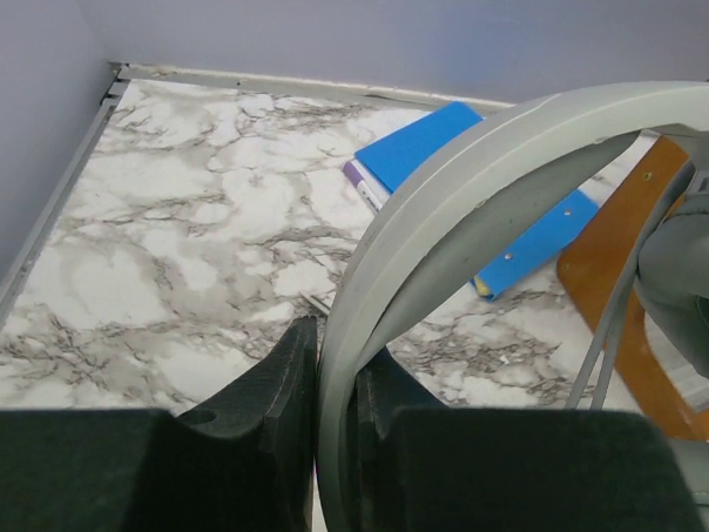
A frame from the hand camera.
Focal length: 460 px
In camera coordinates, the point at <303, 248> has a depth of 47 cm.
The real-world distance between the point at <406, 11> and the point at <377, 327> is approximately 49 cm.
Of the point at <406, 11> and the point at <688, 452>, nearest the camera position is the point at <688, 452>.
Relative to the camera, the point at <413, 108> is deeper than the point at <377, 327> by 47 cm.
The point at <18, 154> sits 48 cm from the camera.
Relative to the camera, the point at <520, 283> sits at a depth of 45 cm.
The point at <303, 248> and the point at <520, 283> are 22 cm apart.
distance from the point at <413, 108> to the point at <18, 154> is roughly 44 cm
